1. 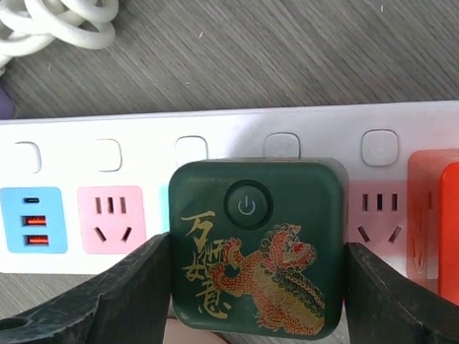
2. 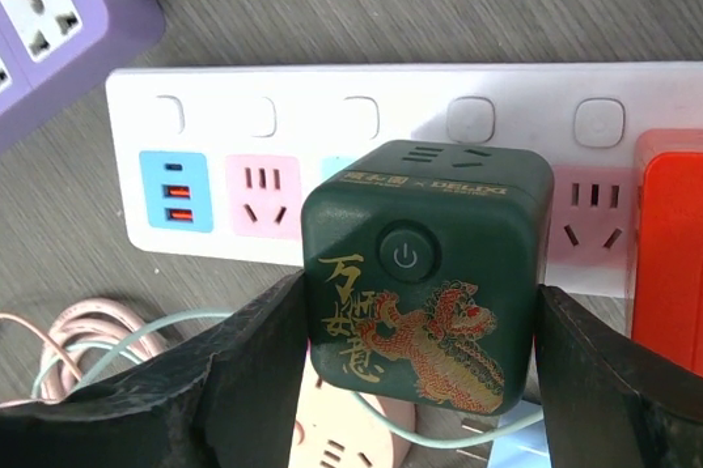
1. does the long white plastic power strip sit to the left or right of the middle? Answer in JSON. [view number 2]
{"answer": "right"}
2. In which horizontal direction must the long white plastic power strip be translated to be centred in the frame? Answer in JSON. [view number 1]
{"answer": "right"}
